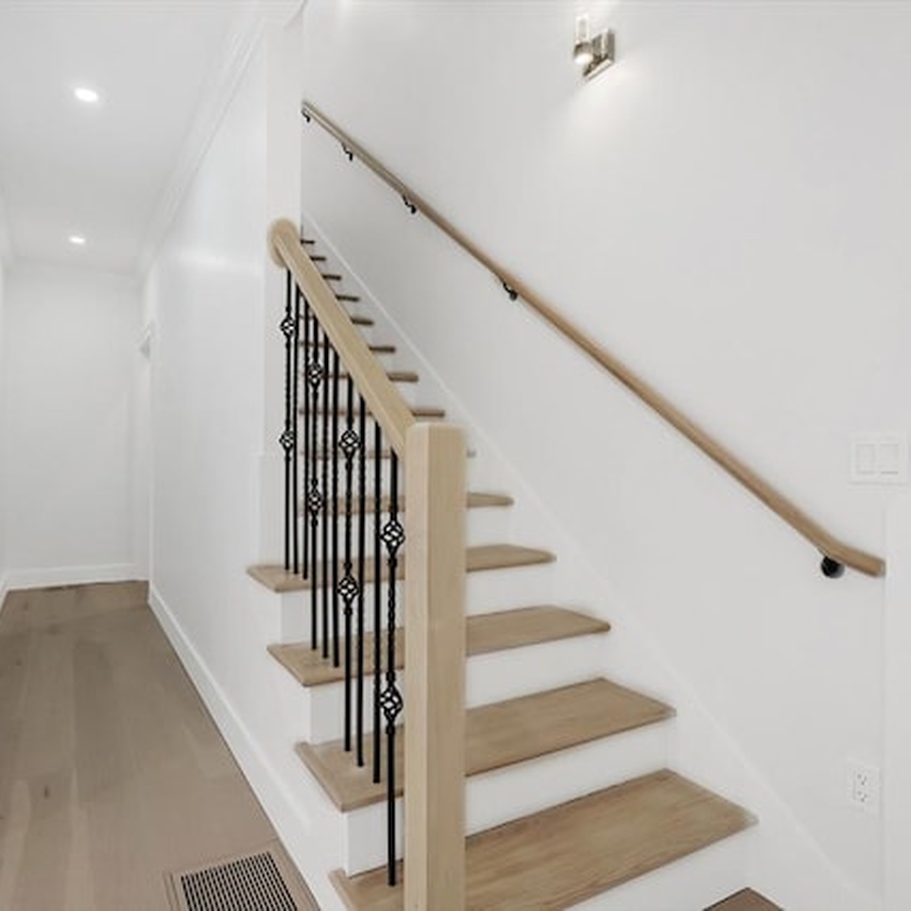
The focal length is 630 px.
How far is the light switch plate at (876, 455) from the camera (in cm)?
146.9
